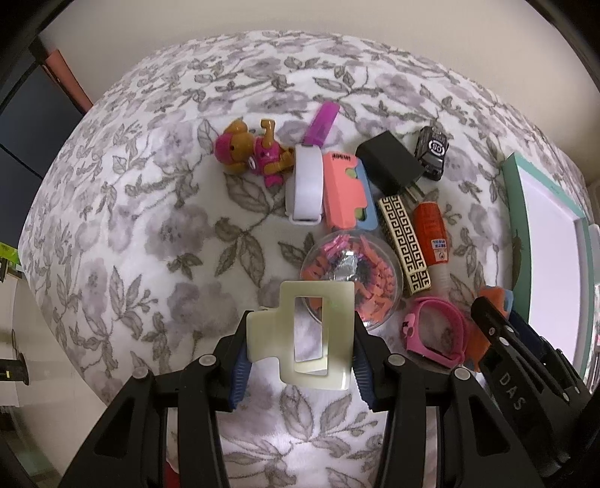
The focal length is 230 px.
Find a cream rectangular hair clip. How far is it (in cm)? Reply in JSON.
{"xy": [269, 329], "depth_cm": 9.8}
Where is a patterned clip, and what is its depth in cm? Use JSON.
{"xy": [398, 231], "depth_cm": 16.2}
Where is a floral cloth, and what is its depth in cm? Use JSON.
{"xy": [146, 251], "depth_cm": 18.6}
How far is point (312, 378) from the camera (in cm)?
9.2
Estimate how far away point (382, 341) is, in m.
0.088
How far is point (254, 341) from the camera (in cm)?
9.5
